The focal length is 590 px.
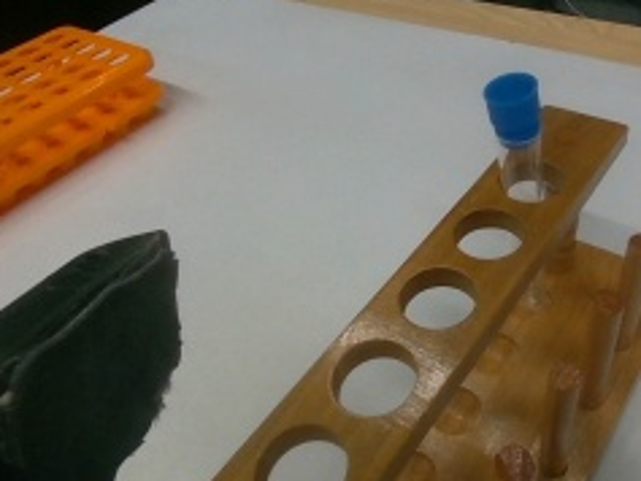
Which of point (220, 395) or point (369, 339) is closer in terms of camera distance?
point (369, 339)

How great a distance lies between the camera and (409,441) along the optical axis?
143mm

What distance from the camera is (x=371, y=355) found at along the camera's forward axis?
0.547ft

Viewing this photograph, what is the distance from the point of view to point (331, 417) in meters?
0.150

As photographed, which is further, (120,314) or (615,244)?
(615,244)

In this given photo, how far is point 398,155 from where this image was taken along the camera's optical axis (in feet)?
1.189

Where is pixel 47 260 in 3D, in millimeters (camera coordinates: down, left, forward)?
(11, 156, 365)

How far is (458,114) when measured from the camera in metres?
0.380

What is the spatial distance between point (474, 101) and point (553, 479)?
26.4 centimetres

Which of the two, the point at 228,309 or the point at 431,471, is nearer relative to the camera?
the point at 431,471

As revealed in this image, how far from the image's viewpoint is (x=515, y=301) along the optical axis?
16.9 centimetres

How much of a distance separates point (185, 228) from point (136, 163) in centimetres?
8.9

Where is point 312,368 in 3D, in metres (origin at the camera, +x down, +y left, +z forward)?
(0.034, 0.002, 0.161)

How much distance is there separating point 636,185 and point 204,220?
24.7 centimetres

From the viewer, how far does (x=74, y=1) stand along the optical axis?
1139 mm

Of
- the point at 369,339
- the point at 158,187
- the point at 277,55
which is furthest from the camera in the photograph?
the point at 277,55

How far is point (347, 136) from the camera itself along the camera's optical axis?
38.9 centimetres

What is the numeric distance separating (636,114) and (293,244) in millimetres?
224

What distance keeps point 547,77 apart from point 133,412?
0.382 meters

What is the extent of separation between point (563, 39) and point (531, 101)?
35.2 cm

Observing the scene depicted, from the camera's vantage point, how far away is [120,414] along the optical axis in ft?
0.253

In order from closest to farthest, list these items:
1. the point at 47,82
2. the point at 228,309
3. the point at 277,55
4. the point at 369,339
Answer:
the point at 369,339
the point at 228,309
the point at 47,82
the point at 277,55

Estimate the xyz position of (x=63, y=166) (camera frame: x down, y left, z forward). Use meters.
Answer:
(-0.052, 0.174, 0.430)
